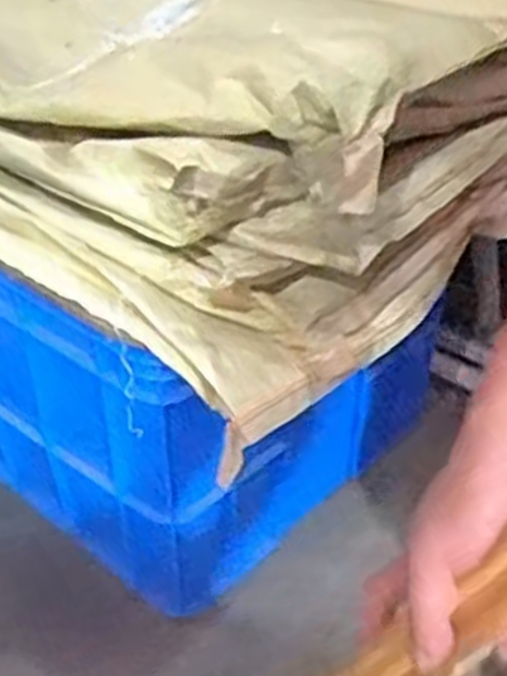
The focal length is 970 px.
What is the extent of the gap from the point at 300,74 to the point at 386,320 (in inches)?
9.52

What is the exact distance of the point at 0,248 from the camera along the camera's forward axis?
0.862 m

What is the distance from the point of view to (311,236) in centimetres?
75.9

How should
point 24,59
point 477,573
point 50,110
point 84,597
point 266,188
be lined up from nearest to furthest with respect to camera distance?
point 477,573, point 266,188, point 50,110, point 24,59, point 84,597

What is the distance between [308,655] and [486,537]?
0.658m

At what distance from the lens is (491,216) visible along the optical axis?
100.4 centimetres

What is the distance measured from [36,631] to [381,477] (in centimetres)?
47.8

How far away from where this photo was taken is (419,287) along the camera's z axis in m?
0.887

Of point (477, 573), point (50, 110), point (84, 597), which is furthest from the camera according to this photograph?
point (84, 597)

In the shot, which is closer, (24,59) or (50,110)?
(50,110)

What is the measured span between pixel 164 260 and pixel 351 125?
0.185 m

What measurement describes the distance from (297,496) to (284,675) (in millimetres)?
230

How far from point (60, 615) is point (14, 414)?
0.239 meters

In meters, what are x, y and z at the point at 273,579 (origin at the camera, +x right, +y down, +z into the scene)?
(0.024, 0.284, 1.112)

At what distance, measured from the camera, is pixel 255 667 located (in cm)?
101.7

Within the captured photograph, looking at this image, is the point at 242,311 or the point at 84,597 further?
the point at 84,597

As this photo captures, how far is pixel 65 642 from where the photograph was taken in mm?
1037

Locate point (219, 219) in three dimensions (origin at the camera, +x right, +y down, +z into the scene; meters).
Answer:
(-0.026, -0.086, 0.747)

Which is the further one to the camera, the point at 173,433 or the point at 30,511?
the point at 30,511

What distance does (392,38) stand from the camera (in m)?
0.787

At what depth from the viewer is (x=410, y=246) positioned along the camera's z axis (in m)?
0.876

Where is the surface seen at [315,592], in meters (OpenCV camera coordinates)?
(0.073, 0.295, 1.092)

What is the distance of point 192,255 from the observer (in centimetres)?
80.1
